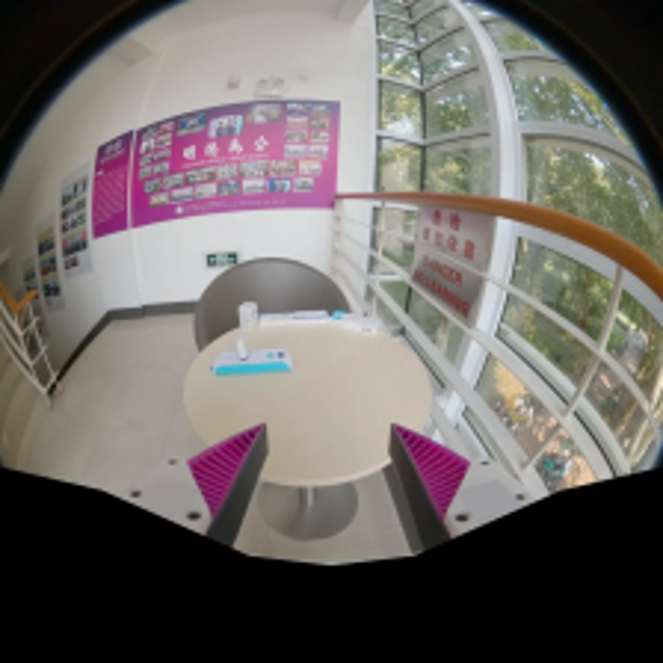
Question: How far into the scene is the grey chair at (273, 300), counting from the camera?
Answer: Somewhere near 1.40 m.

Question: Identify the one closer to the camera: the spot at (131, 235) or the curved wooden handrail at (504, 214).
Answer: It's the curved wooden handrail at (504, 214).

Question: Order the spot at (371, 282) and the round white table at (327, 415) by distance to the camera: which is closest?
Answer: The round white table at (327, 415) is closer to the camera.

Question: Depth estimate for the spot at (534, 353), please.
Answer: The camera is 1.31 m from the spot at (534, 353).

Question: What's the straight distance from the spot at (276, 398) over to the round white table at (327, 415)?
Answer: The distance is about 0.11 m.

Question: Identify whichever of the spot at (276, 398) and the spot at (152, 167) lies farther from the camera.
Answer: The spot at (152, 167) is more distant.

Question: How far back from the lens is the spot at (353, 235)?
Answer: 2.51 m or so.

